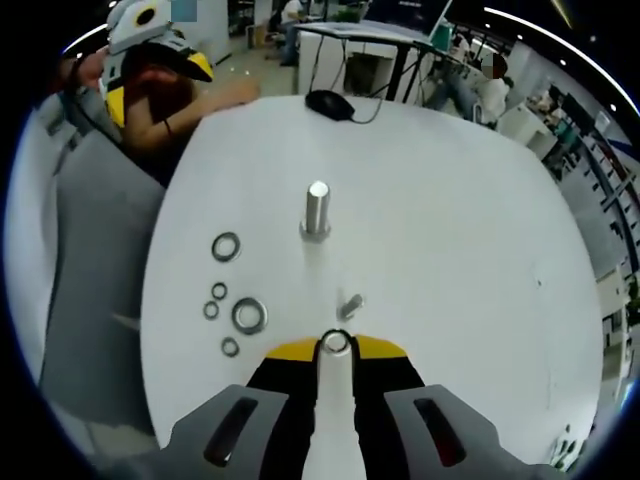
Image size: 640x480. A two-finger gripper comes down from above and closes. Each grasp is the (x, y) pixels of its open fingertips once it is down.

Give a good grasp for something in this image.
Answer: [[305, 200], [330, 222]]

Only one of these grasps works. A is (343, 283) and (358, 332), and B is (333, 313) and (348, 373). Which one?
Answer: A

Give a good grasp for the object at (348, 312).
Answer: [[340, 320], [363, 297]]

